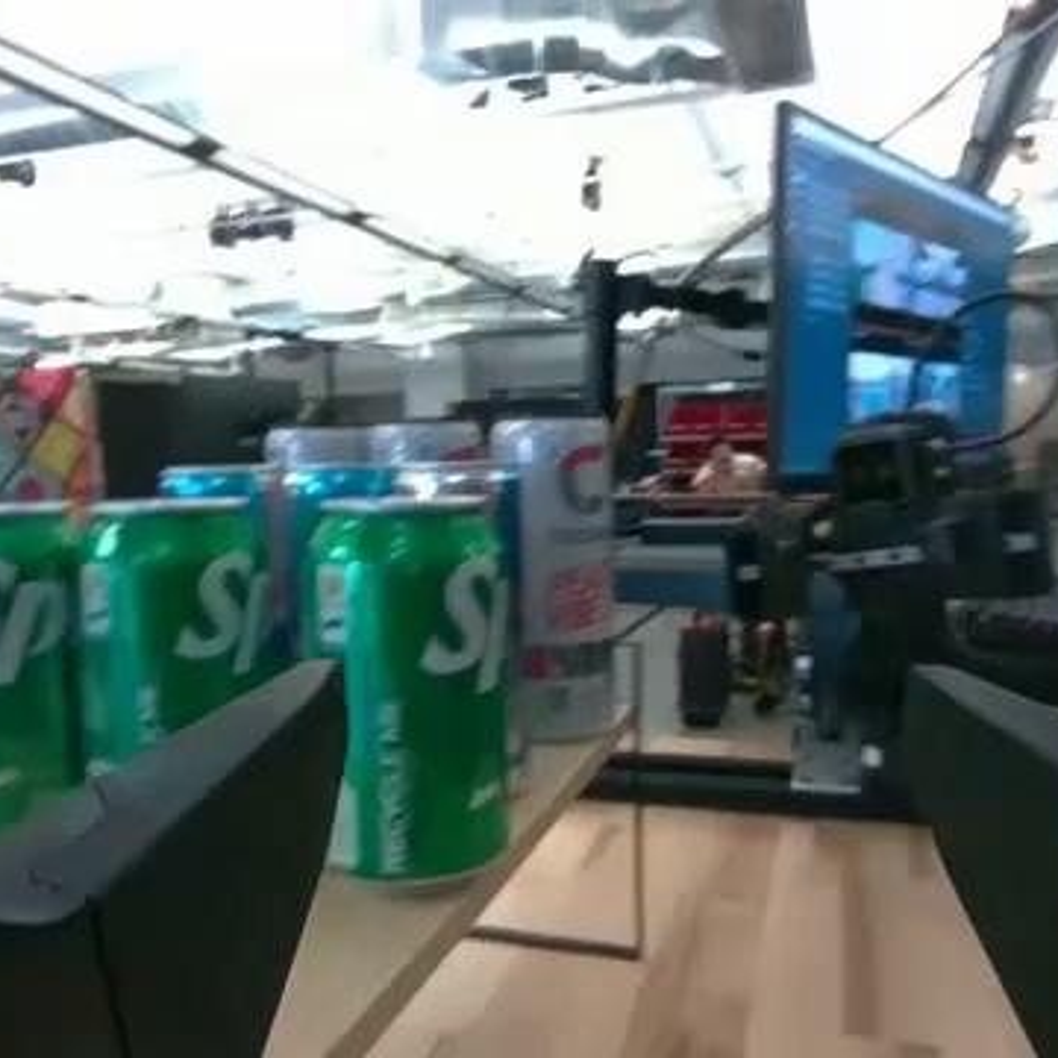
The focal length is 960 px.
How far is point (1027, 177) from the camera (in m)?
4.371
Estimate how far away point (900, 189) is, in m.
1.215
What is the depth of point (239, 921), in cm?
7.8
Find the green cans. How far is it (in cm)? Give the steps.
Location: (421, 686)
Opposite edges: (412, 498), (412, 880)
Span in pixels = 880 − 498 = 382 px
Physical span ≈ 11.6 cm
Depth = focal length × physical span ÷ span in pixels = 960 × 11.6 ÷ 382 = 29.2 cm
